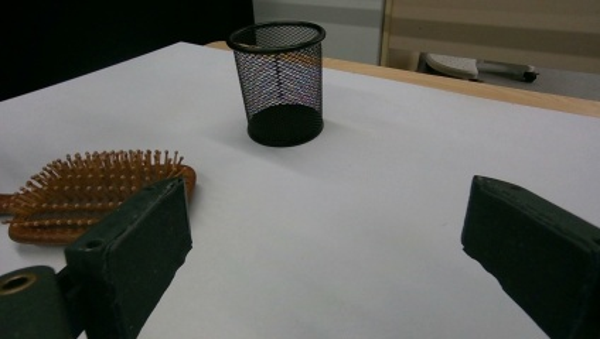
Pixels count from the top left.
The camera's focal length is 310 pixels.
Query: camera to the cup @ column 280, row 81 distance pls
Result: 26.5 cm
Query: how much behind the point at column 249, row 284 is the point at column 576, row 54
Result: 87.5 cm
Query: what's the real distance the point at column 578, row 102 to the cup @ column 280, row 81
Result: 38.3 cm
